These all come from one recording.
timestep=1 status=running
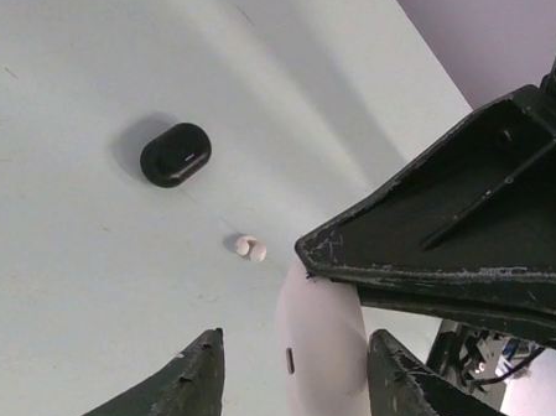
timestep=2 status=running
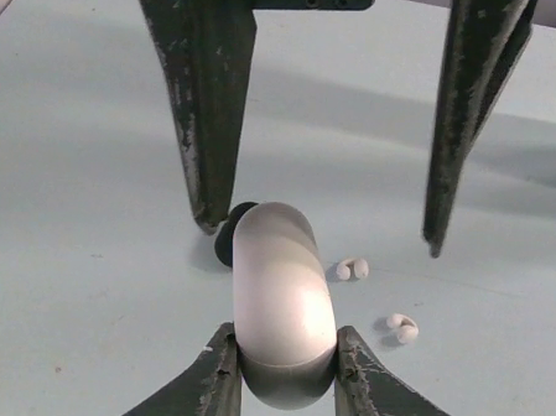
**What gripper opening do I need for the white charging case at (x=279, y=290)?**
About 2.4 centimetres

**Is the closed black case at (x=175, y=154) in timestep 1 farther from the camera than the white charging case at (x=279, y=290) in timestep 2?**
Yes

